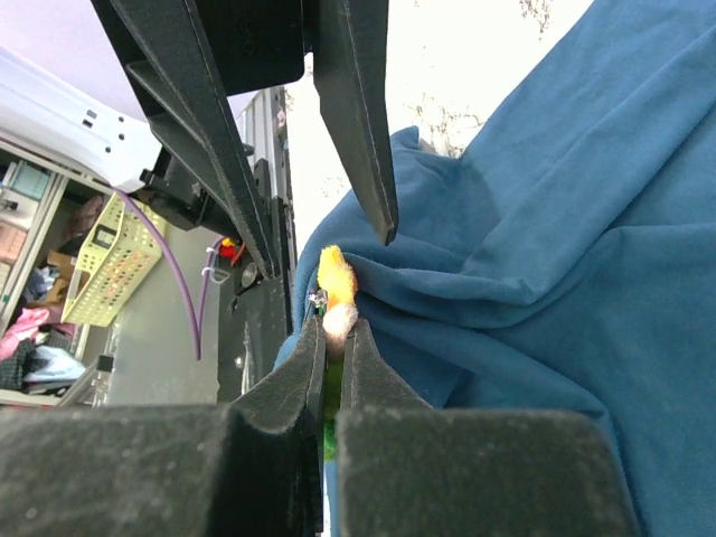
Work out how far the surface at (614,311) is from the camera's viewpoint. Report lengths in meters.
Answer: Approximately 0.212 m
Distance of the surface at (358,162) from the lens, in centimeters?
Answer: Approximately 13.5 cm
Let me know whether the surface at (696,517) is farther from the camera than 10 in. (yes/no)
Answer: No
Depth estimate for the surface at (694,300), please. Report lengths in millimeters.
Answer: Approximately 190 mm
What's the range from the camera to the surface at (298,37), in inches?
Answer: Approximately 6.1 in
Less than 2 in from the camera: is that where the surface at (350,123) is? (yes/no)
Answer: No
